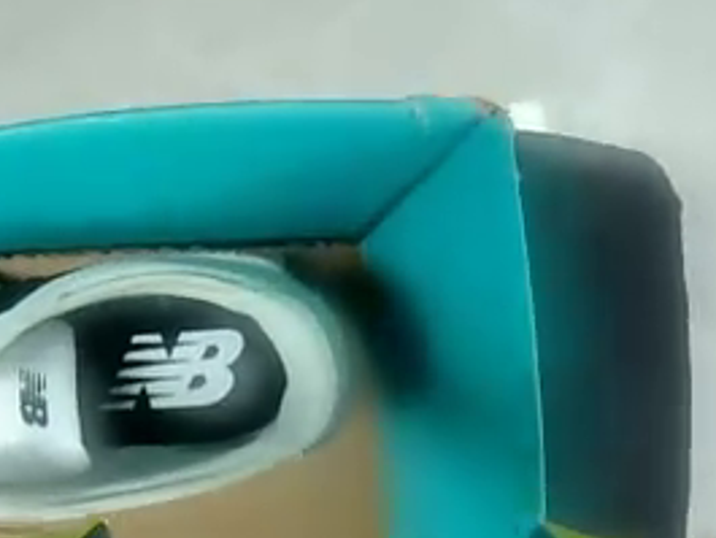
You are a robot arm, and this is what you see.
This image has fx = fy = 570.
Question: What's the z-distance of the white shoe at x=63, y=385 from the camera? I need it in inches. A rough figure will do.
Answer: Its depth is about 7 inches.

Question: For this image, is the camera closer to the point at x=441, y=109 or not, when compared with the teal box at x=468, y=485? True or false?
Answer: True.

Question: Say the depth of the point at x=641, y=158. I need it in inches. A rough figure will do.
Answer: I'd say 13 inches.

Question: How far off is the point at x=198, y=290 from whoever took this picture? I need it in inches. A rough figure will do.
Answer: It's 7 inches away.

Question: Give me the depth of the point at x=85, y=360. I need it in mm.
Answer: Close to 193 millimetres.

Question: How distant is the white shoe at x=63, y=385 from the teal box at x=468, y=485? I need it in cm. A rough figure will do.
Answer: Roughly 14 centimetres in a straight line.

